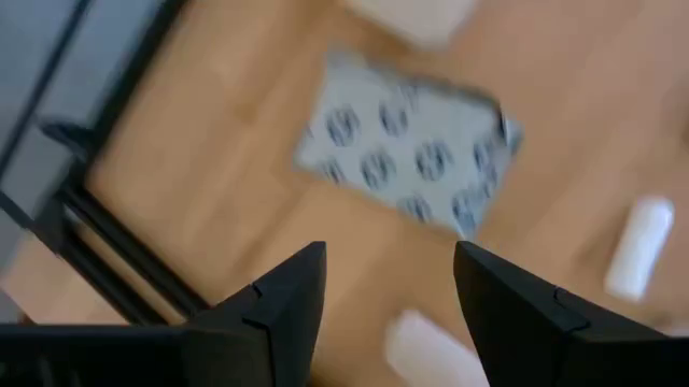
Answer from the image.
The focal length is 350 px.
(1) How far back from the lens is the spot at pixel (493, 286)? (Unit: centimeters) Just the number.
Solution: 7.8
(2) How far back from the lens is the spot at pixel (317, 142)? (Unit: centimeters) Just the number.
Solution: 31.9
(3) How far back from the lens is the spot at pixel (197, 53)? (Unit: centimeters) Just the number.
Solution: 38.7
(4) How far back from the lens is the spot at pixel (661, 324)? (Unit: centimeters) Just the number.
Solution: 29.4
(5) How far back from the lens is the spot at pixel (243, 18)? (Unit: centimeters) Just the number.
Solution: 37.4
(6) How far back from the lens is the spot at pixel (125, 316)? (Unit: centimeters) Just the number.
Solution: 39.1
